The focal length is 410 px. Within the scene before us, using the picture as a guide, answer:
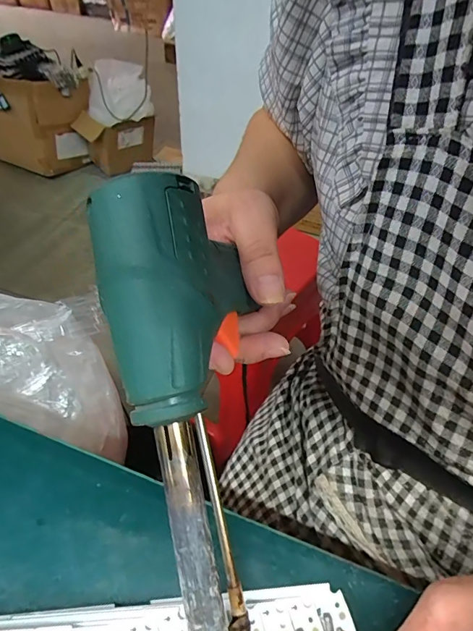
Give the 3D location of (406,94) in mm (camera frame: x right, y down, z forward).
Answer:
(73, -95, 174)

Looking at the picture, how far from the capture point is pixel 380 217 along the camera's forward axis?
19.4 cm

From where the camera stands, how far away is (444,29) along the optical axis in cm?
16.1

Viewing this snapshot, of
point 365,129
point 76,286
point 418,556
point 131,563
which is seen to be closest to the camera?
point 131,563

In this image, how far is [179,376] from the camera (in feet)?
0.440

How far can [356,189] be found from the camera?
21.3cm

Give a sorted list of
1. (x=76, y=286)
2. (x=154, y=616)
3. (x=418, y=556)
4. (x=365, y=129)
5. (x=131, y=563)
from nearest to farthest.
(x=154, y=616) < (x=131, y=563) < (x=365, y=129) < (x=418, y=556) < (x=76, y=286)

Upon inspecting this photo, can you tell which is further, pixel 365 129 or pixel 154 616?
pixel 365 129

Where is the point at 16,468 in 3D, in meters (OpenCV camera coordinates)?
(-0.111, 0.077, 0.205)

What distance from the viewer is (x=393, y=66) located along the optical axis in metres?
0.190

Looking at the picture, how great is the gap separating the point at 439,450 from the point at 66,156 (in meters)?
1.670

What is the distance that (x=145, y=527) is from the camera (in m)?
0.189

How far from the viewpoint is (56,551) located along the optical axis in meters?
0.181

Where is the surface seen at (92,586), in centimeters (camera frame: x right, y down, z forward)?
(-6.1, 11.6, 17.4)

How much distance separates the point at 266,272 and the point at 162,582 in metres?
0.145

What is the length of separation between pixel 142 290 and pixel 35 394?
43.2cm

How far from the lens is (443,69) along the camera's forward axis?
0.163m

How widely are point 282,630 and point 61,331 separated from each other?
399mm

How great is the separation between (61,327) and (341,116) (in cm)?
38.5

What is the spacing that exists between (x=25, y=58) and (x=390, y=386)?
4.557ft

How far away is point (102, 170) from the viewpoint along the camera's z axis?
1.659 metres

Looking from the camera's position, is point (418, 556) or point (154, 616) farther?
point (418, 556)

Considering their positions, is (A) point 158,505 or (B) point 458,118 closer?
(B) point 458,118
